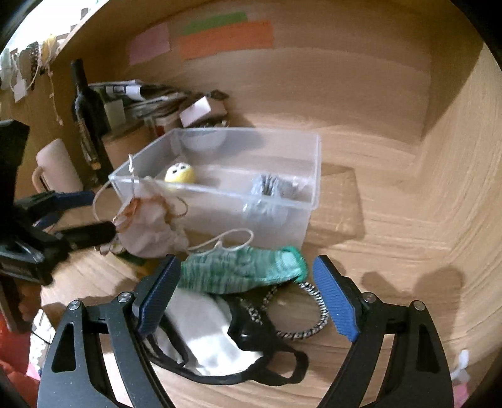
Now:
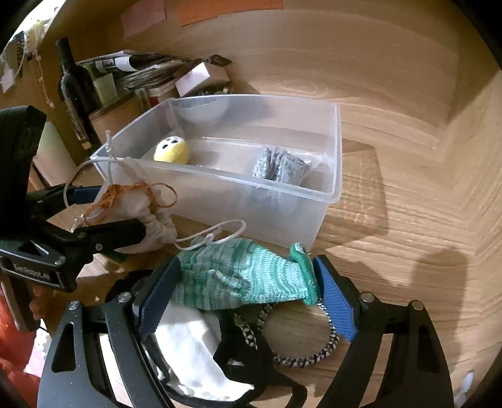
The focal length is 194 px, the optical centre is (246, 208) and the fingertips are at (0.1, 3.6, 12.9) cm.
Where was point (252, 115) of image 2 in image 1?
[246, 146]
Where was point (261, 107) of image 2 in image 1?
[254, 138]
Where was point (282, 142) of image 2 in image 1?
[274, 169]
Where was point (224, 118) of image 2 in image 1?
[222, 148]
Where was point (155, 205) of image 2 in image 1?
[169, 215]
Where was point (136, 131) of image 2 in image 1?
[148, 156]
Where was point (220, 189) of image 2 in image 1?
[227, 205]
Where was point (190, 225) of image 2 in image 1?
[199, 237]
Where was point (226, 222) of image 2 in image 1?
[230, 234]
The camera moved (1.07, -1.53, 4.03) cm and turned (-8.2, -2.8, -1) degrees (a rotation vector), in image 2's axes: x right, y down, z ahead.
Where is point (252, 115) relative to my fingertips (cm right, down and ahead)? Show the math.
Same point in image 1: (246, 146)
Lens distortion: small
With the camera's turn undone = (246, 146) rotated by (8.2, 2.8, 1) degrees = (257, 114)
Disparity in x = 257 - 252 = 5 px, too small to triangulate
Depth by eye ≈ 23.2 cm
Right of the camera ≈ 0.7 cm
Down from the camera ≈ -12.1 cm
Offset = (right, down, depth) - fingertips = (0.7, -12.1, 23.2) - (0.1, 3.6, 12.9) = (0.6, -15.7, 10.3) cm
If I closed now, would that point be between the fingertips? no
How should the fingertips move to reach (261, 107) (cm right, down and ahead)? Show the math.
Same point in image 1: (254, 138)
Lens distortion: too large to triangulate
Depth by eye ≈ 21.8 cm
Right of the camera ≈ 1.8 cm
Down from the camera ≈ -12.7 cm
Offset = (right, down, depth) - fingertips = (1.8, -12.7, 21.8) - (0.1, 3.6, 12.9) = (1.7, -16.3, 8.9) cm
If I closed now, would that point be between the fingertips? no
